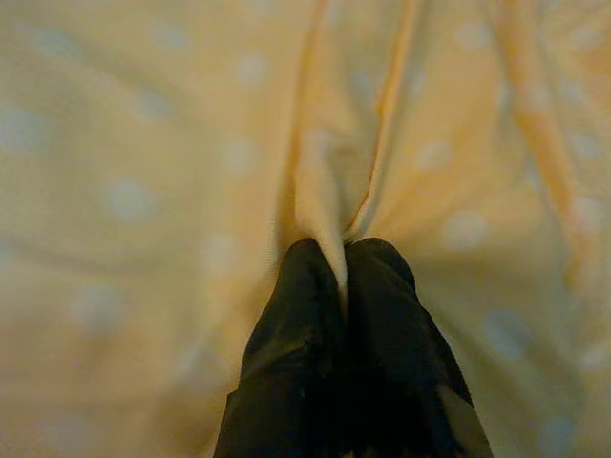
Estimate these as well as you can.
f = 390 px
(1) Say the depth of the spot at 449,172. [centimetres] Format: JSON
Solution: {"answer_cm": 10.1}
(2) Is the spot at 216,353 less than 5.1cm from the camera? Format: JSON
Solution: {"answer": false}
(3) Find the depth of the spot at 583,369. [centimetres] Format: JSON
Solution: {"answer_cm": 9.1}
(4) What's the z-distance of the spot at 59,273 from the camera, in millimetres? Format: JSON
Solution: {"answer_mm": 80}
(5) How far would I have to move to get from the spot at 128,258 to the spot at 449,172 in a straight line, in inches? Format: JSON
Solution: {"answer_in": 3.2}
